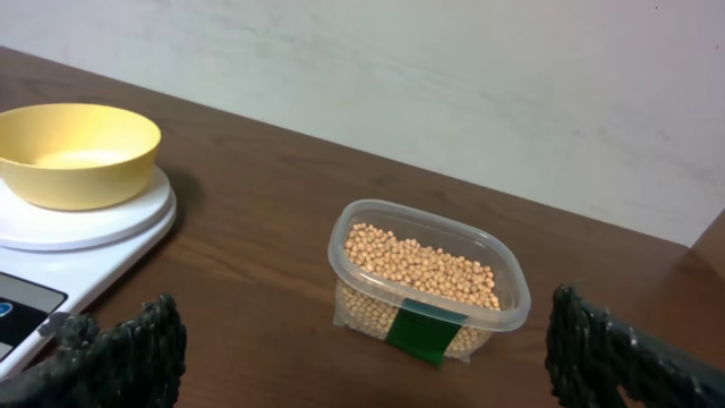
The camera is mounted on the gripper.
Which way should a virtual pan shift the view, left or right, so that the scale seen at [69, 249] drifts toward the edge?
right

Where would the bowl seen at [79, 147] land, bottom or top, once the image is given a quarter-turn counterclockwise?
bottom

